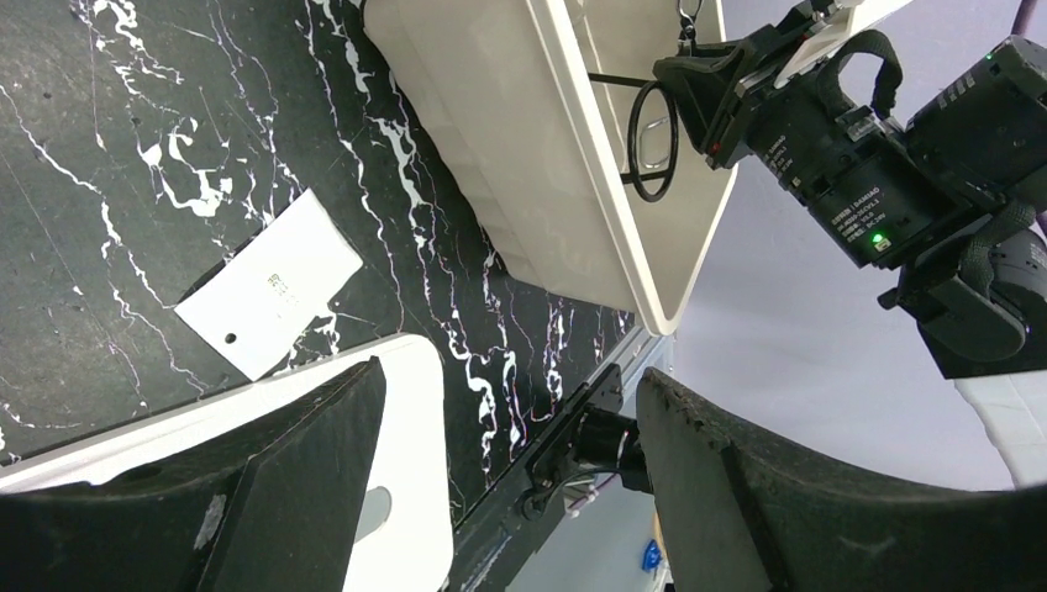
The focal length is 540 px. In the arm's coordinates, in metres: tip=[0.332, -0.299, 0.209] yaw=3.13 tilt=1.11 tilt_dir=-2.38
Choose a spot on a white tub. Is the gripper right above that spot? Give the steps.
White tub: at (492, 61)
Where the gripper would land: (186, 291)
Offset right in the image ≈ 0.113 m
Offset up in the image ≈ 0.112 m
Image right, in the arm's axes = (cos(yaw), sin(yaw)) = (cos(3.13), sin(3.13)) = (-1.000, 0.012)
Image up, in the arm's axes = (-sin(yaw), cos(yaw)) = (-0.012, -1.000)
Move = offset right × image right + offset up × image up = 0.113 × (-1.000, 0.012) + 0.112 × (-0.012, -1.000) = (-0.114, -0.111) m
Target = tip + move = (0.332, -0.299) + (-0.114, -0.111) = (0.218, -0.410) m
Length of the move = √((-0.114)² + (-0.111)²) = 0.159 m
Lined up (within 0.02 m)? 0.159 ≥ 0.02, so no
